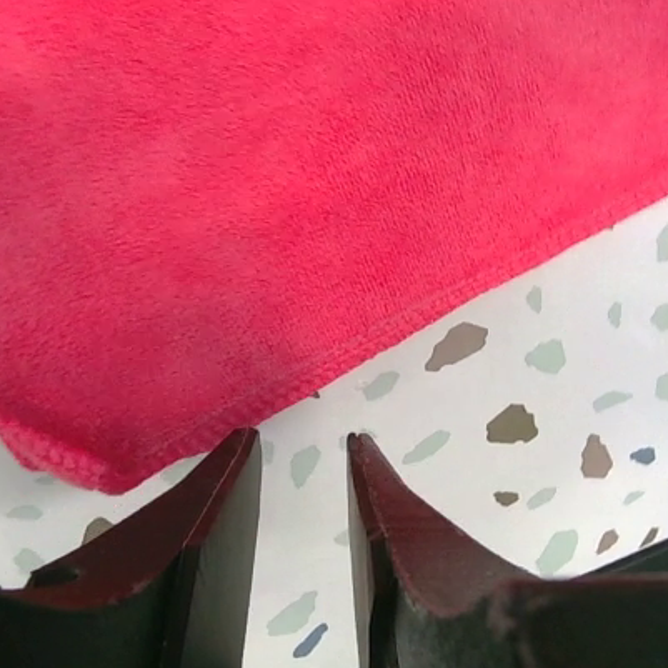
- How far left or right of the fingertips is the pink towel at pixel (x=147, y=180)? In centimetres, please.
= left: 3.4
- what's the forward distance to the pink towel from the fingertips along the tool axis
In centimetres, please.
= 4.1
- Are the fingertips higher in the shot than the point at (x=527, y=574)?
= yes
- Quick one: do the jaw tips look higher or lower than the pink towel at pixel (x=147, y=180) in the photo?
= lower
